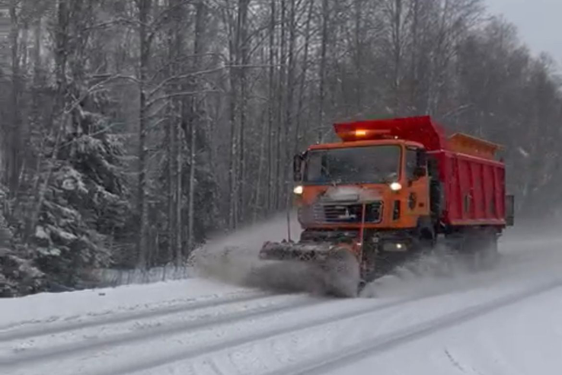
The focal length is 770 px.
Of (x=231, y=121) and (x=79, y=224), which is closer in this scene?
(x=79, y=224)

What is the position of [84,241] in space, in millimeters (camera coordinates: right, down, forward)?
(-5947, 1622, 23328)

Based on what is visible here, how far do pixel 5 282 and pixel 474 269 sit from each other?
11.0 meters

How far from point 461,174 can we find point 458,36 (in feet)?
86.5

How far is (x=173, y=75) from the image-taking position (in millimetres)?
25000

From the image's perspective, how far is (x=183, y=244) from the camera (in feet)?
112

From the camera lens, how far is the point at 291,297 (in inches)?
479

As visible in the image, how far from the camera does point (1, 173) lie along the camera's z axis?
2705 cm

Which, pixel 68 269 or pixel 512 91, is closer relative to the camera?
pixel 68 269

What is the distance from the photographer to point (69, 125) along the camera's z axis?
23781 millimetres

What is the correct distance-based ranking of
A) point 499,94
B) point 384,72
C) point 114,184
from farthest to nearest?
1. point 499,94
2. point 384,72
3. point 114,184

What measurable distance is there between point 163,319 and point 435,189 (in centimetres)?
740

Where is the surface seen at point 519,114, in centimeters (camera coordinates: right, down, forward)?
(1753, -534, 5672)

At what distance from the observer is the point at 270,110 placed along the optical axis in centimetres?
3388

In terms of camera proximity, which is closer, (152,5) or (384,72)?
(152,5)

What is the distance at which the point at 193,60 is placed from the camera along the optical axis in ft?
84.1

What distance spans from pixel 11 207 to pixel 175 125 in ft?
29.0

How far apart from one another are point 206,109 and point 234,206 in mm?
9843

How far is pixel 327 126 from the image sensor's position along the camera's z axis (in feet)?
110

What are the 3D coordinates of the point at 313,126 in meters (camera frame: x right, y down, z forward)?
(1.49, -2.79, 35.53)

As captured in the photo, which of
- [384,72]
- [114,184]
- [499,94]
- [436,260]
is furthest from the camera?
[499,94]

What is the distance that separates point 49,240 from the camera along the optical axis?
73.4ft

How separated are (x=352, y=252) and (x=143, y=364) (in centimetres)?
611
